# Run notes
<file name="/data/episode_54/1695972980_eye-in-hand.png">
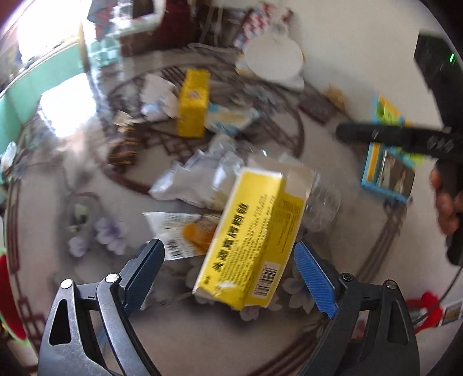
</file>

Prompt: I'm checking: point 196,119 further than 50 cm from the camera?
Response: No

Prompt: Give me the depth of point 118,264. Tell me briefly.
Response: From the viewpoint of this photo, point 118,264 is 15 cm away.

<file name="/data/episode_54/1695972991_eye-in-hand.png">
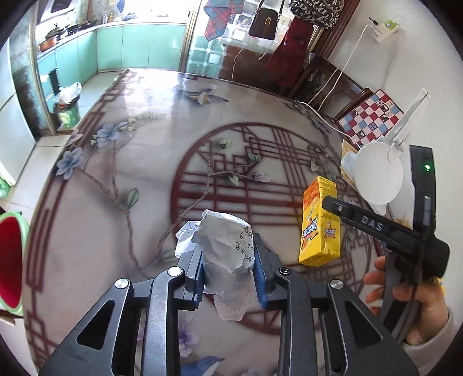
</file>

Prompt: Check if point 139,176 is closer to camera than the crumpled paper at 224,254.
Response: No

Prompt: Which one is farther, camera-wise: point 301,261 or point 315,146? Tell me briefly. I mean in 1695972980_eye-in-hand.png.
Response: As for point 301,261 and point 315,146, the farther away is point 315,146.

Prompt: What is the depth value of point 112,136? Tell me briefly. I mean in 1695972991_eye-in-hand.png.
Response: The estimated depth of point 112,136 from the camera is 26 cm.

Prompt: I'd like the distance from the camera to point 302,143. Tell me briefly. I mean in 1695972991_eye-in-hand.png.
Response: Seen from the camera, point 302,143 lies at a depth of 41 cm.

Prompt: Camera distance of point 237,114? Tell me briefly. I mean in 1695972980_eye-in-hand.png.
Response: The camera sees point 237,114 at a depth of 29 cm.

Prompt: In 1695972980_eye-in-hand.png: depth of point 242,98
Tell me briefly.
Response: Point 242,98 lies at roughly 34 cm from the camera.

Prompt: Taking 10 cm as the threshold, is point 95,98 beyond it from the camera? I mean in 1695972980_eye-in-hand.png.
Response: Yes

